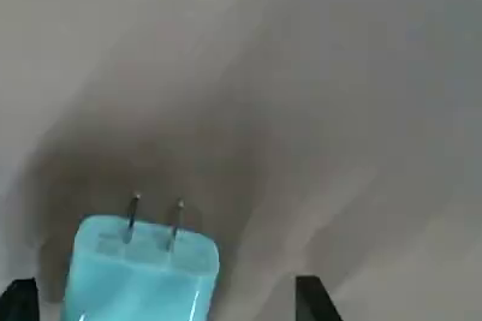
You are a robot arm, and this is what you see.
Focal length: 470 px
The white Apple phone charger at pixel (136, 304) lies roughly 3.1 cm from the fingertips.
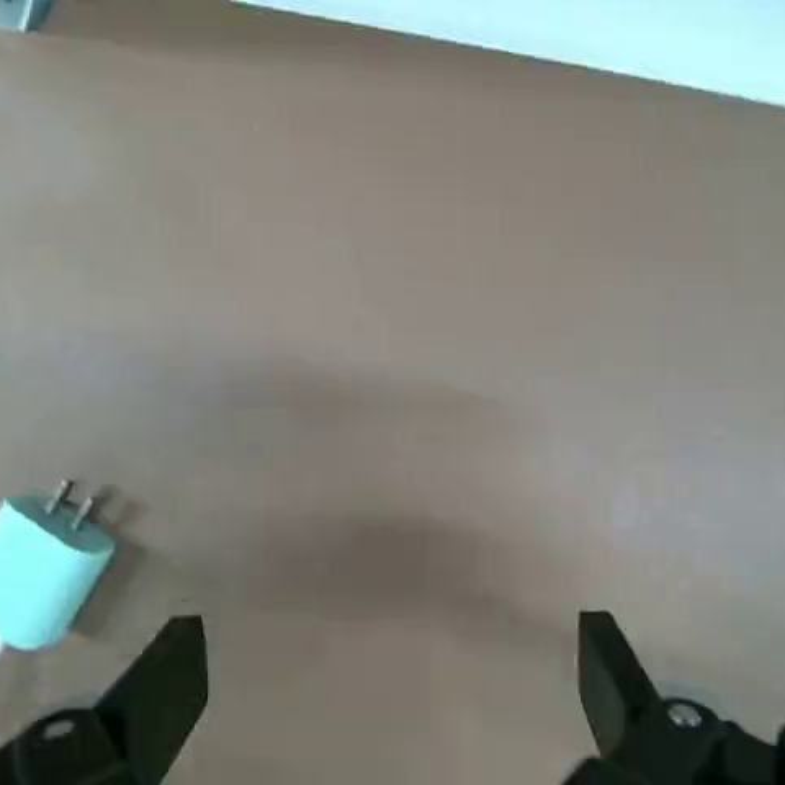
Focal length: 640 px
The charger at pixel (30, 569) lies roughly 16.6 cm from the fingertips.
